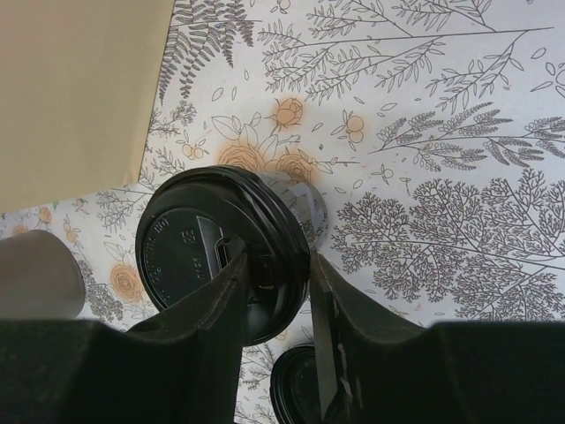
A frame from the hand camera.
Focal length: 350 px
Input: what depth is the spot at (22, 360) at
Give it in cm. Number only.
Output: 3.2
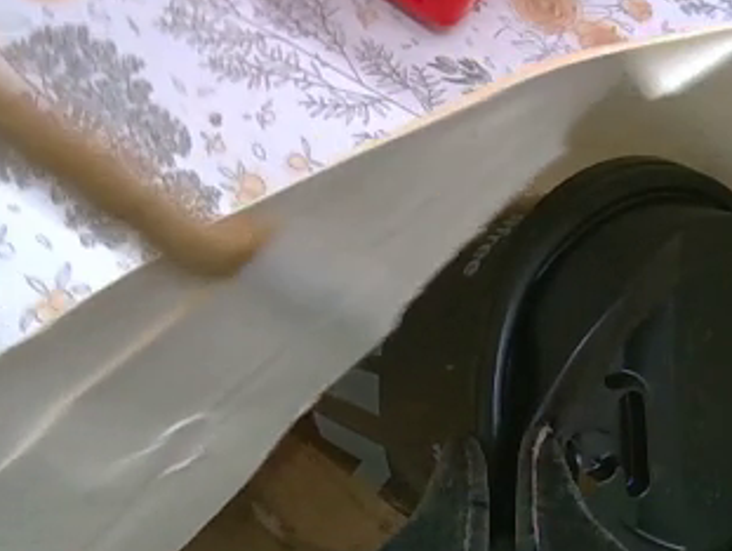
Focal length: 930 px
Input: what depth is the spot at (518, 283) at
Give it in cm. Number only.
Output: 14.5
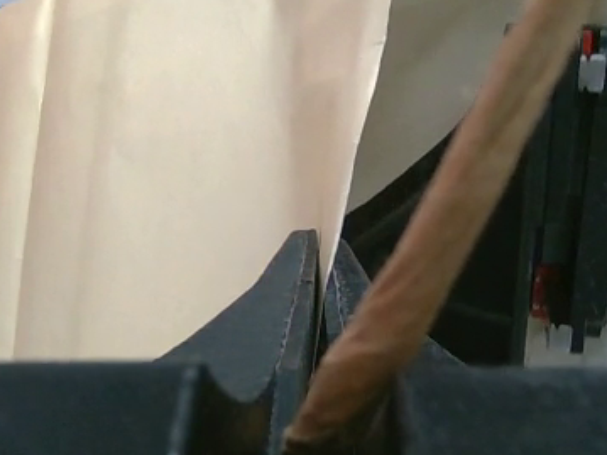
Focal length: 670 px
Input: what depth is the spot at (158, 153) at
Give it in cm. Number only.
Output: 18.8
